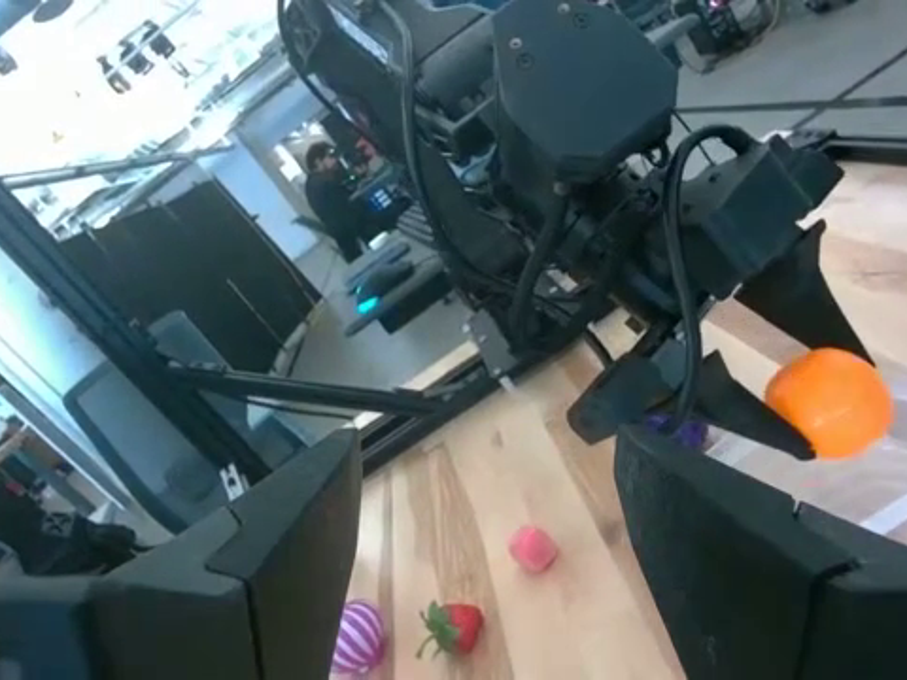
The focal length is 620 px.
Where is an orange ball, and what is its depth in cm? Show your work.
Location: (826, 393)
Edge pixels: (801, 431), (871, 365)
Size in the image = sqrt((871 - 801)^2 + (431 - 365)^2) = 96 px
Physical size: about 4.5 cm
Depth = focal length * physical size / size in the image = 620 * 4.5 / 96 = 29.1 cm
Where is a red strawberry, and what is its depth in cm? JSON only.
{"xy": [456, 620], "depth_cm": 41.3}
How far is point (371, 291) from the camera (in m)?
1.117
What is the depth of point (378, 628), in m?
0.461
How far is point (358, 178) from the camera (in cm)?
425.2
